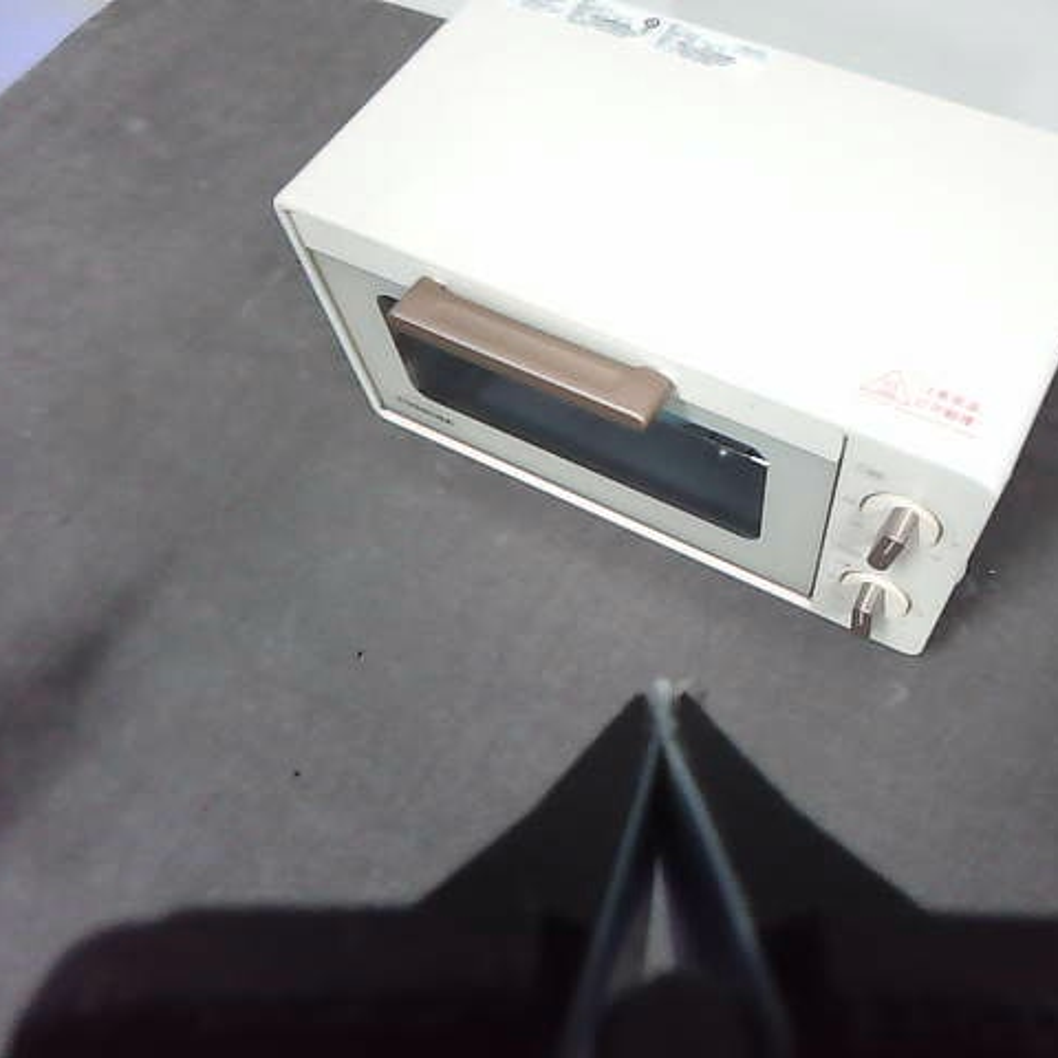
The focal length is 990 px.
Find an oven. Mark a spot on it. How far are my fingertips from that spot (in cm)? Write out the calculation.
Where the fingertips would meet: pixel (664, 717), depth ≈ 13.4 cm
Oven: pixel (715, 309), depth ≈ 42.8 cm
Forward = object depth - fingertip depth = 42.8 - 13.4 = 29.4 cm
Right of the fingertips ≈ 2.1 cm
Down from the fingertips ≈ -11.9 cm
Distance = √(forward² + right² + down²) = √(29.4² + 2.1² + (-11.9)²) = 31.8 cm
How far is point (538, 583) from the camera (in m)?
0.594
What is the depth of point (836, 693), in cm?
55.6
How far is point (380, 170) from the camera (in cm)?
47.6
